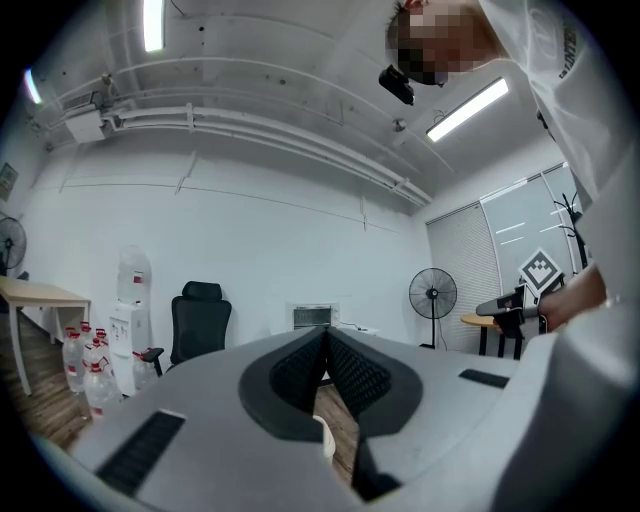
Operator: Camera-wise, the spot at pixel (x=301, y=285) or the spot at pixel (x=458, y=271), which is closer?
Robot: Looks like the spot at pixel (x=301, y=285).
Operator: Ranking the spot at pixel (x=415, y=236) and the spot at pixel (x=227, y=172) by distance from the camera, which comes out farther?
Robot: It's the spot at pixel (x=415, y=236).
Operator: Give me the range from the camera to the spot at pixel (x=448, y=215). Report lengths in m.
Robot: Depth: 2.16 metres.
